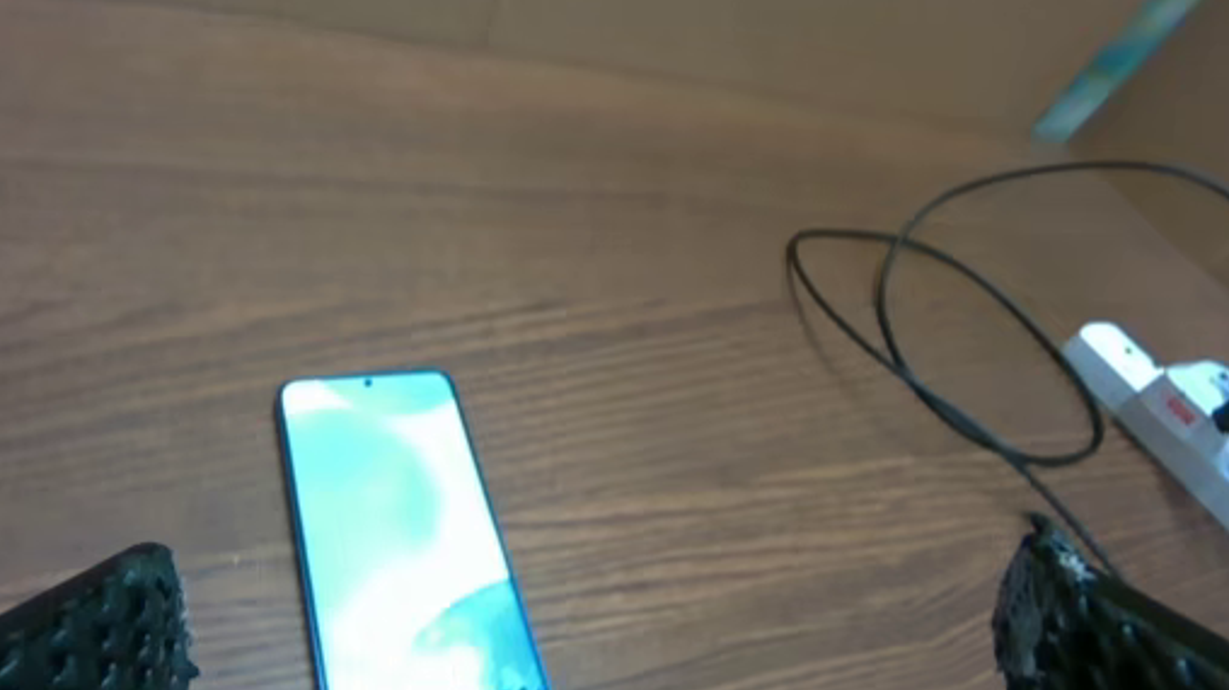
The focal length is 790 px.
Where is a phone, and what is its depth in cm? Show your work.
Pixel: (429, 667)
Edge pixels: (304, 576), (503, 547)
Size in pixels = sqrt((503 - 304)**2 + (576 - 547)**2) = 201 px
True size ~ 7.3 cm
Depth = focal length * true size / size in pixels = 790 * 7.3 / 201 = 28.7 cm
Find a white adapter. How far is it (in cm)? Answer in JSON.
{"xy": [1160, 400], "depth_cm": 51.0}
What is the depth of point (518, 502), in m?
0.332
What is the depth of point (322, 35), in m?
0.528
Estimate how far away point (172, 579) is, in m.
0.091
